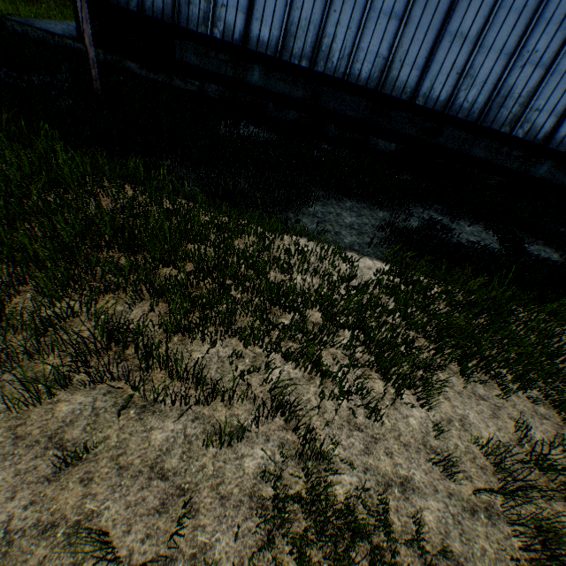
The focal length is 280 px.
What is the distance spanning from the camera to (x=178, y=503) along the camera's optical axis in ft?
8.52

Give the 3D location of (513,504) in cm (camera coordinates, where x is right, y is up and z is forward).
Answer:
(253, -244, 311)

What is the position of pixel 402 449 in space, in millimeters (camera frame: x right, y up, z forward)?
(1461, -2032, 3449)

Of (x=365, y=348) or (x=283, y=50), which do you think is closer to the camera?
(x=365, y=348)

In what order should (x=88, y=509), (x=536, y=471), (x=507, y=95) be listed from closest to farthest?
1. (x=88, y=509)
2. (x=536, y=471)
3. (x=507, y=95)

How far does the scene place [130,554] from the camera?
2.30 m

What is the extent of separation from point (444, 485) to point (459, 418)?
1.01 m

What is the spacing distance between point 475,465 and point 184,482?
11.3 feet

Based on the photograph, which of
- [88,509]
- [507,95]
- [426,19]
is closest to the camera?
[88,509]

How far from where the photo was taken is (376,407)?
149 inches

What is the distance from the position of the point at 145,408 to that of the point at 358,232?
19.6 ft

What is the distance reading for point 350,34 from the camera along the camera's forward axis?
10906mm

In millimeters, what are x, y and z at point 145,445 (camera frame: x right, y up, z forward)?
(-1389, -1639, 2857)

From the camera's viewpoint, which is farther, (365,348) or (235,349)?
(365,348)

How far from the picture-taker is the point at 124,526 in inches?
94.7

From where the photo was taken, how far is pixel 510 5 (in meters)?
10.0

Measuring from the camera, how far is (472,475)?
343 centimetres

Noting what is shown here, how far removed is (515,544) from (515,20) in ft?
50.3

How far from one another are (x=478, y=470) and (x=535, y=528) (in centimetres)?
65

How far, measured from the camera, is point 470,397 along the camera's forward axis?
4262 millimetres

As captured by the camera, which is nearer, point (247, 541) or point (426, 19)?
point (247, 541)

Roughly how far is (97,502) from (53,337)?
174 cm

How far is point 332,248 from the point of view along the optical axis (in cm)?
599
